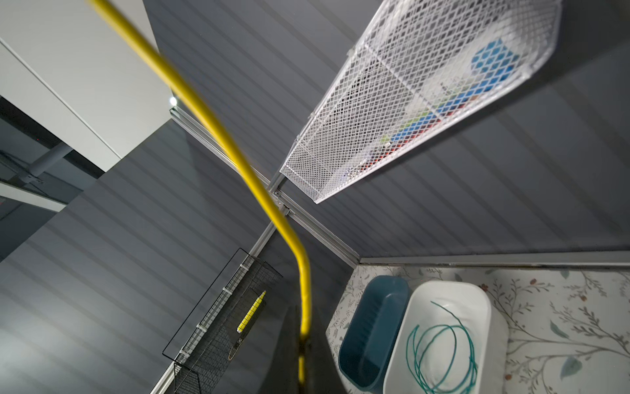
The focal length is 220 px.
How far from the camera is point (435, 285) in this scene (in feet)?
1.501

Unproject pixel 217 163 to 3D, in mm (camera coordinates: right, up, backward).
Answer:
(-344, 106, -881)

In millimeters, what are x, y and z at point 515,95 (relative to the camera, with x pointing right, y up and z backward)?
(255, 109, -265)

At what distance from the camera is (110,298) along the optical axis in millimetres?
671

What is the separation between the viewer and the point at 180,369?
67.4 centimetres

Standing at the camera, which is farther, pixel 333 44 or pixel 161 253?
pixel 161 253

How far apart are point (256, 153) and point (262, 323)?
56.8cm

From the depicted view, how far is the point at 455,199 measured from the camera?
434 mm

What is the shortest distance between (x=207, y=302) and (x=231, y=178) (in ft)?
1.393

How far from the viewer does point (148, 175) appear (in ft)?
2.588

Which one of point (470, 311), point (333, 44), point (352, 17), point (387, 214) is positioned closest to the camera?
point (352, 17)

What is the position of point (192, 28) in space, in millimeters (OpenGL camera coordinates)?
(-243, 337, -484)

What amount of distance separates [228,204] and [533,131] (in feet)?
2.713

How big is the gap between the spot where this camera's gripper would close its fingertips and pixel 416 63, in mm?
210

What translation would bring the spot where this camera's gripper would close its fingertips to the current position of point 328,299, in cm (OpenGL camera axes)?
(10.2, -35.7, -79.8)

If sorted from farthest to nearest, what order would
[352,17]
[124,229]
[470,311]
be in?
1. [124,229]
2. [470,311]
3. [352,17]

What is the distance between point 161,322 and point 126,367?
0.129 metres

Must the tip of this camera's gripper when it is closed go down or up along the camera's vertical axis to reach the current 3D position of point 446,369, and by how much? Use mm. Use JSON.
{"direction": "down", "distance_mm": 251}

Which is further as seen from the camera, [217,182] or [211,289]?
[217,182]

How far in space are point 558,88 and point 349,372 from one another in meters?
0.607

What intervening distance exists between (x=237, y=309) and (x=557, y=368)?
0.756 meters

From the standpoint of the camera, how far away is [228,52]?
479mm

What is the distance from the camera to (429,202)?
0.481m

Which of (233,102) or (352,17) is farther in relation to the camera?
(233,102)

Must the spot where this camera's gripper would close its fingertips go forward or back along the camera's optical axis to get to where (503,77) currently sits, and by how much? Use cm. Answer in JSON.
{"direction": "forward", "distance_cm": 6.3}

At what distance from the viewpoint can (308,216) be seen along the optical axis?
0.925m

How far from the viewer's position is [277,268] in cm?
85.7
